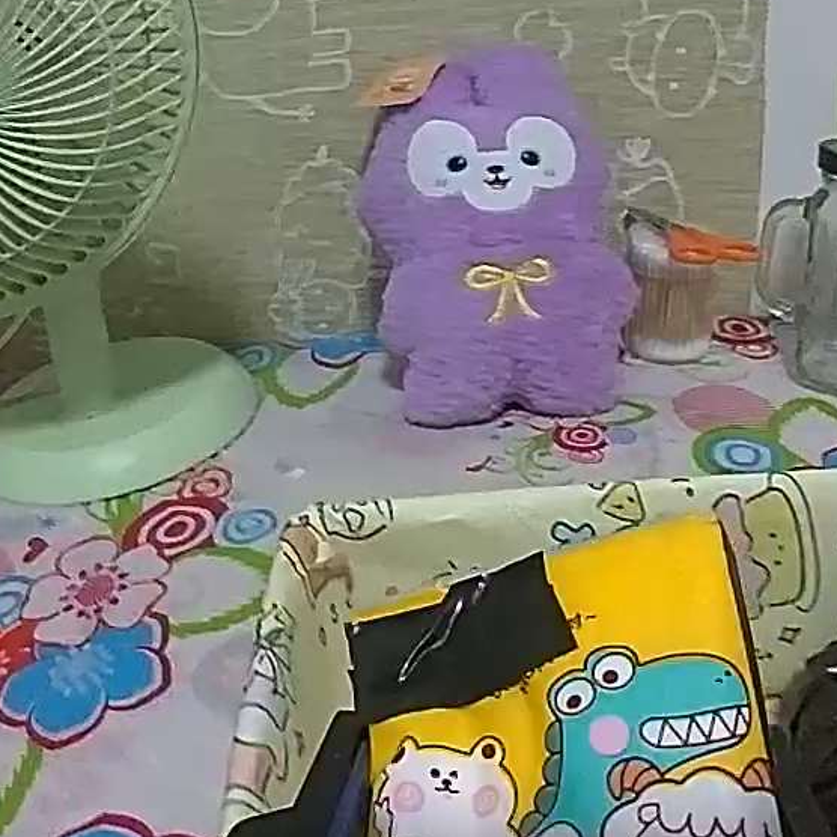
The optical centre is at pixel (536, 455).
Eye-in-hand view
Give three numbers, x, y, z, in mm: the position of the purple plush toy relative to the camera, with axes x right, y down, z forward.
(-32, -138, 463)
